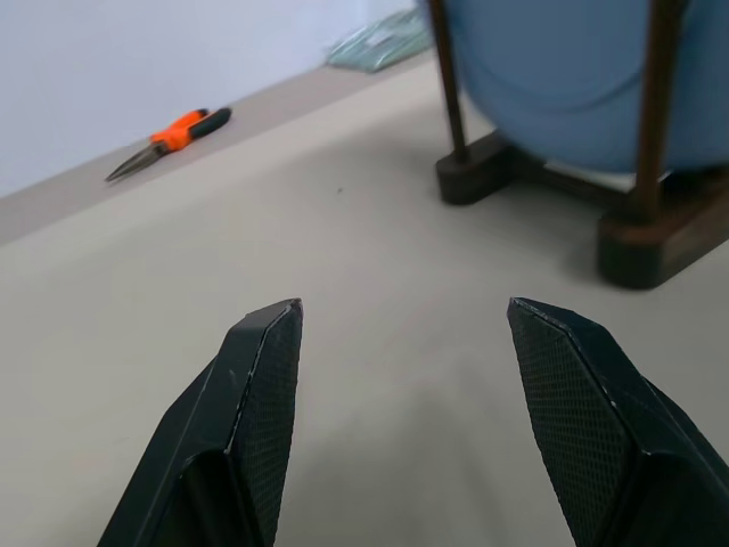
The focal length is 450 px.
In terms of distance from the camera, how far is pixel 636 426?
6.0cm

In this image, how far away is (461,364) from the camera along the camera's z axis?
0.458 feet

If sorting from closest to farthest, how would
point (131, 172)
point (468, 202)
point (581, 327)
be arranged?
point (581, 327) < point (468, 202) < point (131, 172)

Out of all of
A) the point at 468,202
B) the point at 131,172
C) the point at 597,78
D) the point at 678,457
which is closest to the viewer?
the point at 678,457

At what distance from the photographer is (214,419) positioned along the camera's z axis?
0.208 feet

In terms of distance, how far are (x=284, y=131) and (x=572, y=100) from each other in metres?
0.30

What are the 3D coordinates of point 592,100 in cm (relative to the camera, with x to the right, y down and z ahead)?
(7.2, -5.6, 14.1)

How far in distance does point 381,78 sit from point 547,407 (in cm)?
44.5

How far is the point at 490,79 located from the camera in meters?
0.18

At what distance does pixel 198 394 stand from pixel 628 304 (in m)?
0.14

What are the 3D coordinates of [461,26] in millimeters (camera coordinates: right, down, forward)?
(40, -102, 182)

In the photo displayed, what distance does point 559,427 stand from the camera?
79 millimetres

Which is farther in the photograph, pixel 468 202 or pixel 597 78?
pixel 468 202

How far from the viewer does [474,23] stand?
173 millimetres

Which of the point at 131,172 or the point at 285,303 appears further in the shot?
the point at 131,172

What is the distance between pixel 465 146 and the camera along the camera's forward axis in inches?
8.62

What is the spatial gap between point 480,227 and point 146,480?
0.17 m

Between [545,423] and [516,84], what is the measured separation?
12.9cm

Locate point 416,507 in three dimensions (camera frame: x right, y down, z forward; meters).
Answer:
(0.012, 0.054, 0.104)

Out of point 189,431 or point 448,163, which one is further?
point 448,163

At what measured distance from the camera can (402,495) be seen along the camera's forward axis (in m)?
0.11

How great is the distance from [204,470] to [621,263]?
0.463ft

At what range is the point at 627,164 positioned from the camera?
0.14 m
